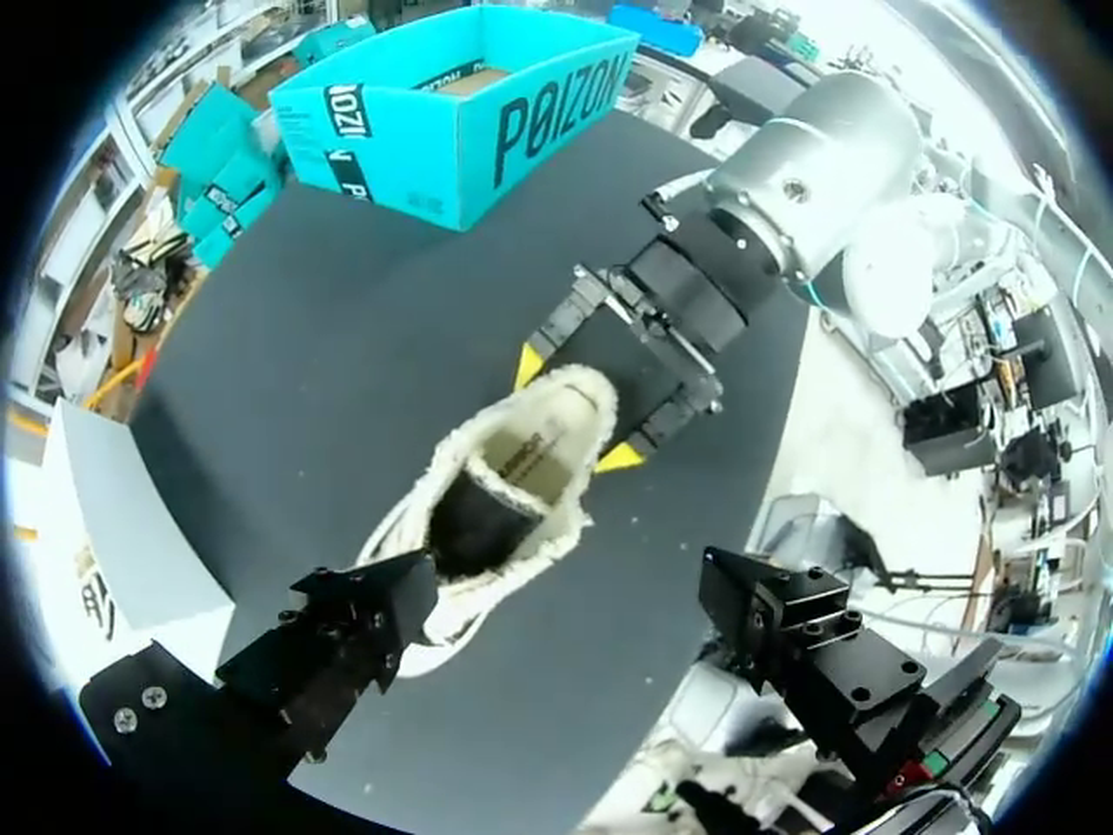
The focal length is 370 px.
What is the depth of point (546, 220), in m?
0.342
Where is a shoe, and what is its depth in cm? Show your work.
Location: (496, 512)
Endpoints: (435, 451), (543, 571)
Size in the image = sqrt((543 - 435)**2 + (571 - 451)**2) = 161 px
True size ~ 8.4 cm
Distance = focal length * true size / size in the image = 370 * 8.4 / 161 = 19.3 cm
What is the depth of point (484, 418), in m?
0.209
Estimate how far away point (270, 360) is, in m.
0.250
